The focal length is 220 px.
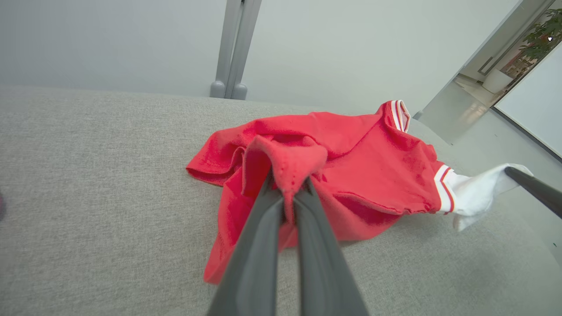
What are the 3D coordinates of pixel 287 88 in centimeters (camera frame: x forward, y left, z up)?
(71.6, -2.4, 21.0)

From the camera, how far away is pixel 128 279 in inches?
5.72

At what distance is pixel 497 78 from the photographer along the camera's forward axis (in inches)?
128.60

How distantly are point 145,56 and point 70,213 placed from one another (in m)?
0.469

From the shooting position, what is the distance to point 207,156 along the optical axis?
22.5 centimetres

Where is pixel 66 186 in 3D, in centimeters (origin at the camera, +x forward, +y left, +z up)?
(17.2, 17.9, -3.0)

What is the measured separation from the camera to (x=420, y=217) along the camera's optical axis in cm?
29.4

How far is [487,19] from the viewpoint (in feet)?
2.495

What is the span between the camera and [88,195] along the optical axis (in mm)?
173

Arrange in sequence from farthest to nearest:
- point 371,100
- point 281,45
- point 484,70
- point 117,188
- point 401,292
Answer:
point 484,70
point 371,100
point 281,45
point 401,292
point 117,188

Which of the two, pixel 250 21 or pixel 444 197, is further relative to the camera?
pixel 250 21

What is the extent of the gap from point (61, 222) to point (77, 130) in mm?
107

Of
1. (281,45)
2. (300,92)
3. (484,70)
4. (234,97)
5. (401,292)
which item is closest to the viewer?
(401,292)

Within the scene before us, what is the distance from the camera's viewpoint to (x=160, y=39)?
19.21 inches

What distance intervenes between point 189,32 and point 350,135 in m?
0.447

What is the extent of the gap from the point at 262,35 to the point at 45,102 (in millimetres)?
471

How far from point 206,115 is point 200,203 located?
14.5cm

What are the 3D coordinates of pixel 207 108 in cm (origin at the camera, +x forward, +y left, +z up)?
(31.8, 11.0, 6.3)

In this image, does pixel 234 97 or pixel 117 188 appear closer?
pixel 117 188

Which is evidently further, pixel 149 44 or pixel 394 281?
pixel 149 44

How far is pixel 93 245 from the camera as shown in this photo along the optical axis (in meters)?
0.151

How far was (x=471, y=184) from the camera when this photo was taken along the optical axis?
0.259 metres

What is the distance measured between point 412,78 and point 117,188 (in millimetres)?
1030
